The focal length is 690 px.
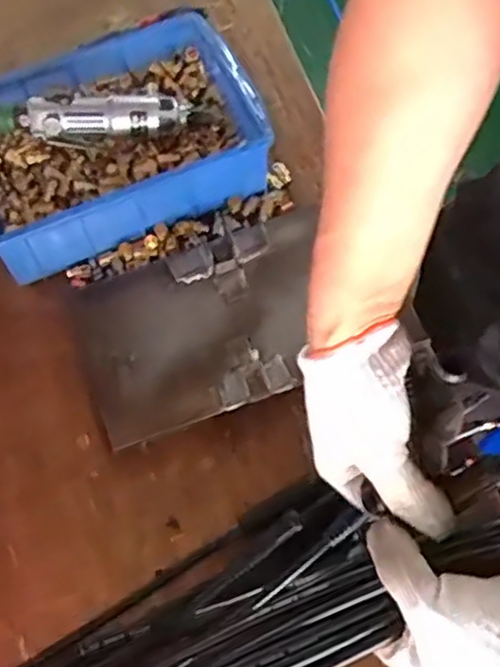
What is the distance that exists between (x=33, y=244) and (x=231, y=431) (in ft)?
0.828

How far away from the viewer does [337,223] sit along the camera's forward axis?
41.4 cm

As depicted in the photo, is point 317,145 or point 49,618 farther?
point 317,145

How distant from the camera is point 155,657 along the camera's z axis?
50.1cm

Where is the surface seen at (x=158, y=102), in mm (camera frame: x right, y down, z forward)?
(-90, -225, 689)

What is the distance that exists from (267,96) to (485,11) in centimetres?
47.0

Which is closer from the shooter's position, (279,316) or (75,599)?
(75,599)

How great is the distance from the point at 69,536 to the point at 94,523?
0.078 feet

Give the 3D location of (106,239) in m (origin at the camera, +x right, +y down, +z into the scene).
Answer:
(-0.141, -0.091, 0.681)

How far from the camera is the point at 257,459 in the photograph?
0.592 metres

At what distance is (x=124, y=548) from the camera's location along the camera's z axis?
0.560 metres

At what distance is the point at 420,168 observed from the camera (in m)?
0.404

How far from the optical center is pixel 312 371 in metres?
0.441

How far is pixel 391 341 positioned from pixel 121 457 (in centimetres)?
27.4

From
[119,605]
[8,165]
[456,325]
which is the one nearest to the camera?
[119,605]

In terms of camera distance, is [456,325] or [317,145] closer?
[456,325]

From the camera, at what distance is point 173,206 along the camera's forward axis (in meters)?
0.685

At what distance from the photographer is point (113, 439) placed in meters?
0.602

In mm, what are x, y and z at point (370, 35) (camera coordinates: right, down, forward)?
(63, -156, 376)

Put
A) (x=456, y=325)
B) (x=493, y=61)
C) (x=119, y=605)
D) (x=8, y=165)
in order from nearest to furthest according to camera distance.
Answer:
1. (x=493, y=61)
2. (x=119, y=605)
3. (x=456, y=325)
4. (x=8, y=165)

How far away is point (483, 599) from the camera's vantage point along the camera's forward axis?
0.378m

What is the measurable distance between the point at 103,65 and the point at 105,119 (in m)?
0.083

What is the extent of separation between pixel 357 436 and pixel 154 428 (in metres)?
0.231
